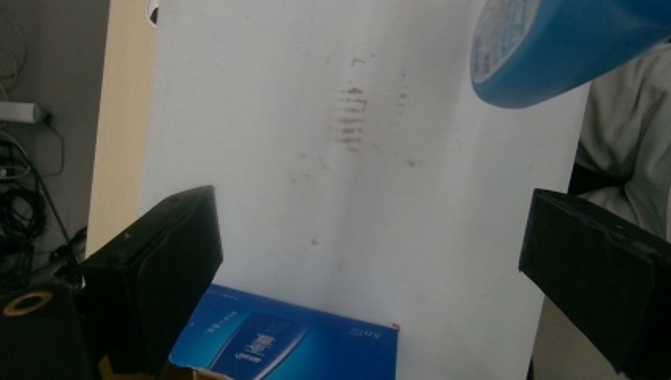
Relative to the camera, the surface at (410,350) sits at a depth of 39 centimeters.
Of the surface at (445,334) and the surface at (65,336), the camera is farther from the surface at (445,334).
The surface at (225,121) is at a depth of 42 centimeters.
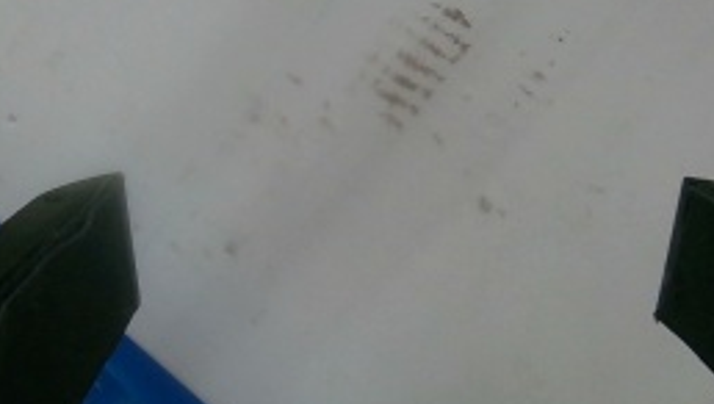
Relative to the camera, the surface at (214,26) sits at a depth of 34 centimeters.
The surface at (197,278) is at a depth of 34 centimeters.
